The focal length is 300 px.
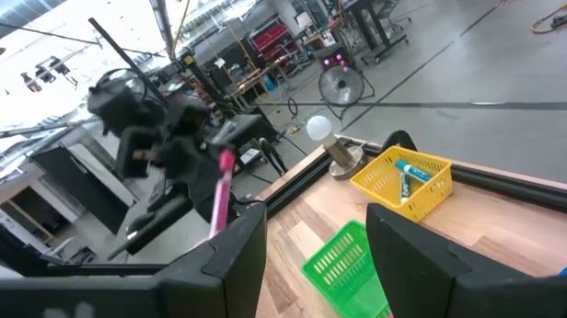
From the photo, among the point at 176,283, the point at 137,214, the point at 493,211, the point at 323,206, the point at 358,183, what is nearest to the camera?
the point at 176,283

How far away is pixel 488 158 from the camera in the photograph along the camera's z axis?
5.531ft

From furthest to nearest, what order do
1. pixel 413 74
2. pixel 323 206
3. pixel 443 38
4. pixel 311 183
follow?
pixel 443 38 → pixel 413 74 → pixel 311 183 → pixel 323 206

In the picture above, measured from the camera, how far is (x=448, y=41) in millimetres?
3490

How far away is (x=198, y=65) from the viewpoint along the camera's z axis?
1635 millimetres

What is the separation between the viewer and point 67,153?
352.1 centimetres

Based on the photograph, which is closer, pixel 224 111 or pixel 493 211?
pixel 493 211

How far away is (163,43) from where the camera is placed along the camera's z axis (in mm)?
3794

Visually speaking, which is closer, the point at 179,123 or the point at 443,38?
the point at 179,123

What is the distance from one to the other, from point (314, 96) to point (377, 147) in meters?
3.835

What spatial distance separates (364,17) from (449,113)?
7.616 feet

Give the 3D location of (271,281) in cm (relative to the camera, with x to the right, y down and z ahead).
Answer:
(-2.3, 22.8, 55.0)

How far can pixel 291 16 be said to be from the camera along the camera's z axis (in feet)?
14.568

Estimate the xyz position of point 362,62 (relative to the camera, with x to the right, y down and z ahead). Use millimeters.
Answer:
(1208, -1488, 4552)

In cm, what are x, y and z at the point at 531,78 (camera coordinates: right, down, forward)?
(175.3, -56.9, 205.7)

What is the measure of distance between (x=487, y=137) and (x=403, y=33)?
3.210 metres

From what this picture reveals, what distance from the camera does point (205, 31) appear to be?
422.3 cm

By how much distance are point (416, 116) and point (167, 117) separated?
8.364ft

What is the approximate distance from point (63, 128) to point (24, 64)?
2.767ft

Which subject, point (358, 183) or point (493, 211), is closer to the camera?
point (493, 211)

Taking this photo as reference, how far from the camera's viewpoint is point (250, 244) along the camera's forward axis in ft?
0.256

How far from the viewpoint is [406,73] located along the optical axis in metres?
3.426
